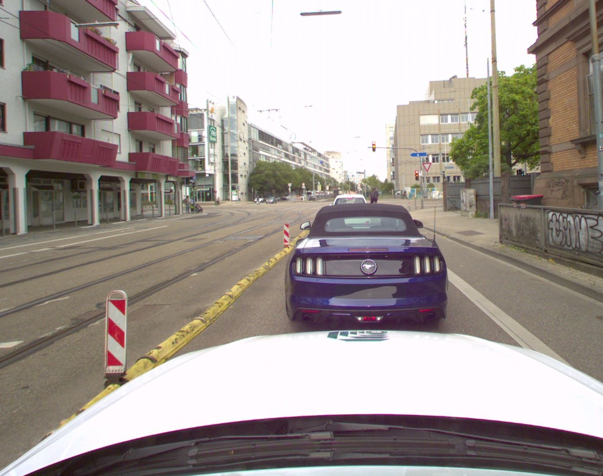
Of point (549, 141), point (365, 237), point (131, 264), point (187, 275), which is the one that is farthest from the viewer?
point (549, 141)

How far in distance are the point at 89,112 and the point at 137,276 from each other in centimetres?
1710

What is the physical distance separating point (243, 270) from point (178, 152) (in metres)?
28.7

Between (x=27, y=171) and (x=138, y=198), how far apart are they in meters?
17.0

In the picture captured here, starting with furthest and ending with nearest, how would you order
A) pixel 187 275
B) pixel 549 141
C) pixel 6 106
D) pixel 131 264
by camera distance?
pixel 6 106
pixel 549 141
pixel 131 264
pixel 187 275

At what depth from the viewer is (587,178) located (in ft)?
28.6

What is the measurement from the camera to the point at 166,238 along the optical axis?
14.9 m

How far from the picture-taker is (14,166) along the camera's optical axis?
18.1 meters

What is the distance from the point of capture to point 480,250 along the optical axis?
9.05 meters

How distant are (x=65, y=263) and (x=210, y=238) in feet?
16.5

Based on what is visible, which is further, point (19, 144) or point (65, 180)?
point (65, 180)

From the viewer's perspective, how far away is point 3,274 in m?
9.09

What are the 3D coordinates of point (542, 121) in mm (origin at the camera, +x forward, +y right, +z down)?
(10803, 8029, -3799)

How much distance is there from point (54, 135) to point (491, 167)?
19925 millimetres

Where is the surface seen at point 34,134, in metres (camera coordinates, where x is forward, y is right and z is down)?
(18.34, -12.09, -4.83)

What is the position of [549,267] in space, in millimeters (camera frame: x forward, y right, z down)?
(6128, 4471, 542)

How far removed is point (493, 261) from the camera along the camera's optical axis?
758 cm

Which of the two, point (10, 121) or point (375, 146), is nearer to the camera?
point (10, 121)

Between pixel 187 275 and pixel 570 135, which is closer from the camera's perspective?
pixel 187 275

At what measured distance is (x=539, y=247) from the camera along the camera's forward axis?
7142 millimetres

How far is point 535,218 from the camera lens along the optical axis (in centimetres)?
713

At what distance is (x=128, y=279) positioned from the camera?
7.47 m

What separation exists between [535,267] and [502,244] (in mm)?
2291
